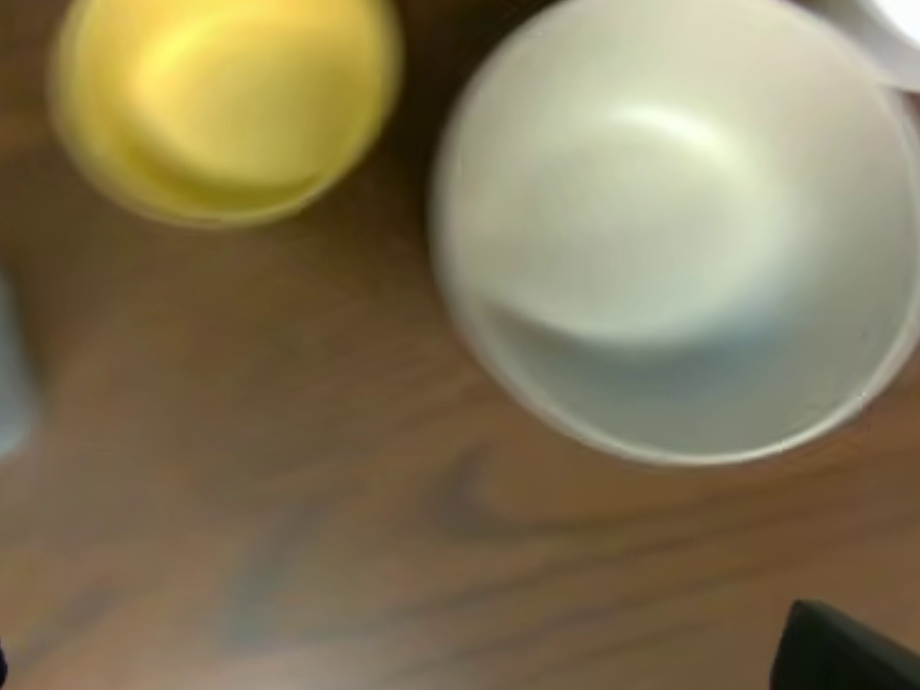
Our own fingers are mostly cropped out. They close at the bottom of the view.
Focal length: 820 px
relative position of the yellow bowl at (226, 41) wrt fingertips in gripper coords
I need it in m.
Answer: left by 0.064 metres, up by 0.053 metres, forward by 0.295 metres
